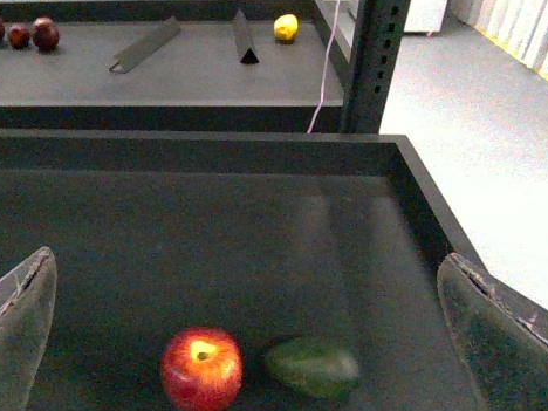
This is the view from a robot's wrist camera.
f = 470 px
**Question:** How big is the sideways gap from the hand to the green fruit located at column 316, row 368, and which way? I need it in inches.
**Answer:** 3.9 right

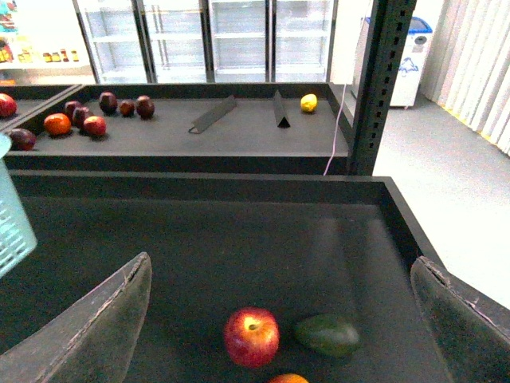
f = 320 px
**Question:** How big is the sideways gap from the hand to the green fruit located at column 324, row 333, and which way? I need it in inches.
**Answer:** 3.6 right

